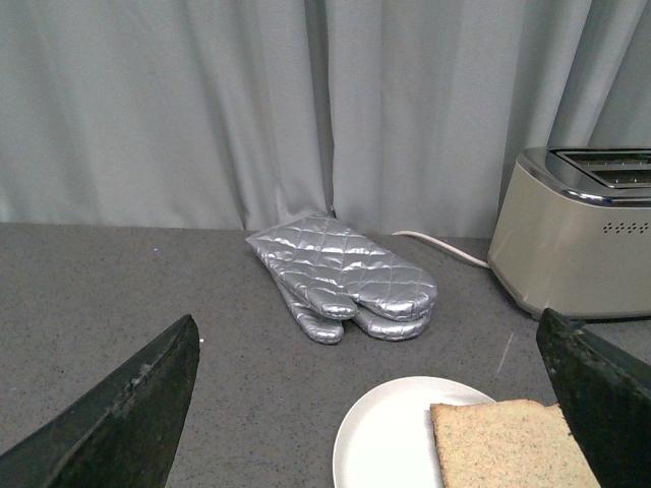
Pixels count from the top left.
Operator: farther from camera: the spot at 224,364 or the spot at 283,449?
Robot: spot at 224,364
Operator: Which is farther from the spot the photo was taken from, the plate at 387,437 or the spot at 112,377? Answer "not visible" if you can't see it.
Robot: plate at 387,437
